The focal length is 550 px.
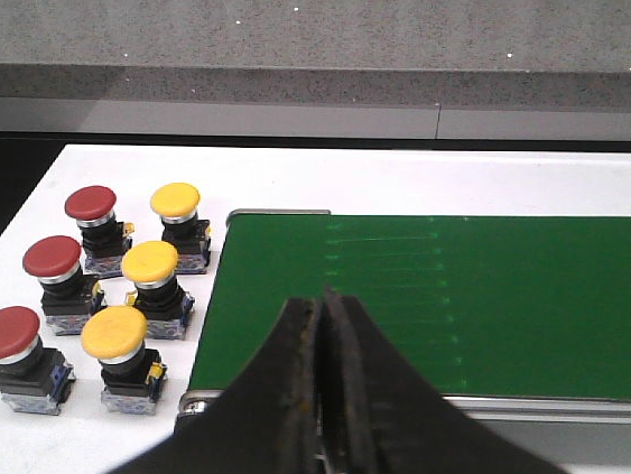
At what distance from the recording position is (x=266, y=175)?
573mm

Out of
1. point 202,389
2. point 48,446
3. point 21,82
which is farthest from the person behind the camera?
point 21,82

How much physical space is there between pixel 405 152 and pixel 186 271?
27.0 centimetres

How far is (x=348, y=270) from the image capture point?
0.379 m

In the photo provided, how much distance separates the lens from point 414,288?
36.4cm

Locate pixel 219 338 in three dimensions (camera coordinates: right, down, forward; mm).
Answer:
(-59, 62, 341)

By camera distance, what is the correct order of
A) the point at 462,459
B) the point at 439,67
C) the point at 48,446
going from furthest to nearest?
1. the point at 439,67
2. the point at 48,446
3. the point at 462,459

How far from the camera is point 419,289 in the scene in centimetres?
36.3

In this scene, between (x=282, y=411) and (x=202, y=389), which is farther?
(x=202, y=389)

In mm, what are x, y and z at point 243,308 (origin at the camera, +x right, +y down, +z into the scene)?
(-46, 46, 358)

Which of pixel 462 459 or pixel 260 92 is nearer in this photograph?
pixel 462 459

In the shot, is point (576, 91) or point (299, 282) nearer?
point (299, 282)

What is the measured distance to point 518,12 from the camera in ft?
2.063

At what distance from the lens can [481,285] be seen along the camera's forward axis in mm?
364

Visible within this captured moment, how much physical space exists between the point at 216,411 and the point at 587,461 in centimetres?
34.9

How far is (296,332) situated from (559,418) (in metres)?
0.264

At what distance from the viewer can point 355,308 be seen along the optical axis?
112mm

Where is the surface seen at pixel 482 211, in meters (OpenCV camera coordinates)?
(0.159, -0.025, 0.522)

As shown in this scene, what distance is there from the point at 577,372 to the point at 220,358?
0.204m

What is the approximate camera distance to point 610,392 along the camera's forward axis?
0.305 m

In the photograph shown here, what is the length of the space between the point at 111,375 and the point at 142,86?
0.326 m

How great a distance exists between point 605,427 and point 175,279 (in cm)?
29.1

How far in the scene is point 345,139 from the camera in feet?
1.989
